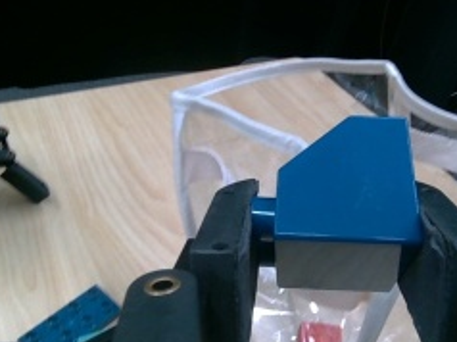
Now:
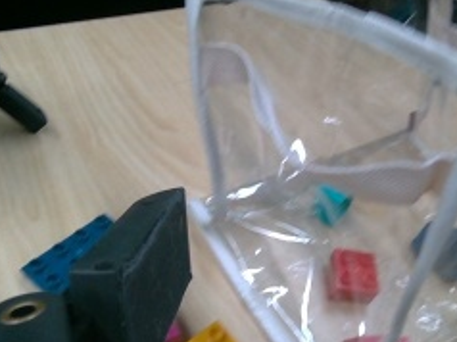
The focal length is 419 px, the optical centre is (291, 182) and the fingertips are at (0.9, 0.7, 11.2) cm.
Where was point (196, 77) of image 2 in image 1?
[180, 177]
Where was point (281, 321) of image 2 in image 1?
out of view
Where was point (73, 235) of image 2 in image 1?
[67, 306]
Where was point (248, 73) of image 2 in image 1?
[222, 174]
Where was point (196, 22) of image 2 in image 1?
[180, 131]
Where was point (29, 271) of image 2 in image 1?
out of view
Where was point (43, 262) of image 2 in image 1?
[37, 333]
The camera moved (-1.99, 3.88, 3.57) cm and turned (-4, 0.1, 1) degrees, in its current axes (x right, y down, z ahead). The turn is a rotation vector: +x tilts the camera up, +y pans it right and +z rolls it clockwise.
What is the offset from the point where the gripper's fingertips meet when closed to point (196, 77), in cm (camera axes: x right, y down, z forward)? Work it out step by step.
Same point in image 1: (180, 177)
Lens distortion: small
Corrected for the turn = (180, 177) rotated by (4, -0.1, -1) degrees = (179, 150)
Parallax in y = 150 - 77 = 73 px
Pixels from centre = 150 - 182 = -32 px
Depth = (focal length * move down - pixels from centre * move ahead) / parallax = (419 * 3.88 - (-32) * 3.57) / 73 = (1625.72 - (-114.24)) / 73 = 1739.96 / 73 = 23.8 cm
Right of the camera = (x - centre x) * depth / focal length = (196 - 291) * 23.8 / 419 = -5.4 cm
Down from the camera = (y - centre y) * depth / focal length = (77 - 182) * 23.8 / 419 = -6.0 cm
From the fingertips = (right, down, depth) - fingertips = (-5.4, -6.0, 23.8) - (0.9, 0.7, 11.2) = (-6.3, -6.7, 12.6) cm
Would closing now pinch that exact spot? no
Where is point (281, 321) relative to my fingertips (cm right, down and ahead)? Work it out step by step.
Same point in image 1: out of view, so can't triangulate
Depth ~ 27.4 cm
Right of the camera = (x - centre x) * depth / focal length = (281 - 291) * 27.4 / 419 = -0.7 cm
Down from the camera = (y - centre y) * depth / focal length = (321 - 182) * 27.4 / 419 = 9.1 cm
From the fingertips = (right, down, depth) - fingertips = (-0.7, 9.1, 27.4) - (0.9, 0.7, 11.2) = (-1.6, 8.4, 16.2) cm
Would closing now pinch that exact spot? no
